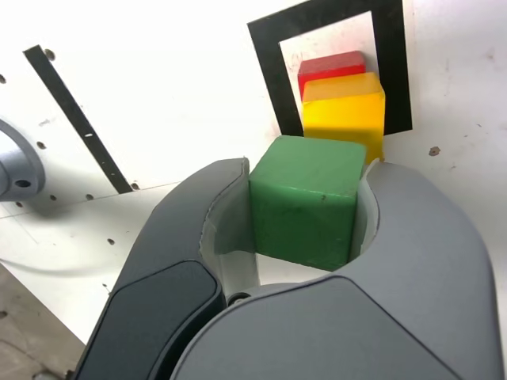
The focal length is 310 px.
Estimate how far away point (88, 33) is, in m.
0.239
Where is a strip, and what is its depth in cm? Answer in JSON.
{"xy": [34, 55], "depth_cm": 25.8}
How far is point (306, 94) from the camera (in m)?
0.171
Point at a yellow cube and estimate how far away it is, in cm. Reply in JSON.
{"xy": [344, 107], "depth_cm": 15.6}
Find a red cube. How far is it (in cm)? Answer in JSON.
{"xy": [345, 63], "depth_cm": 18.8}
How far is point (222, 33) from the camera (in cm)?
22.1
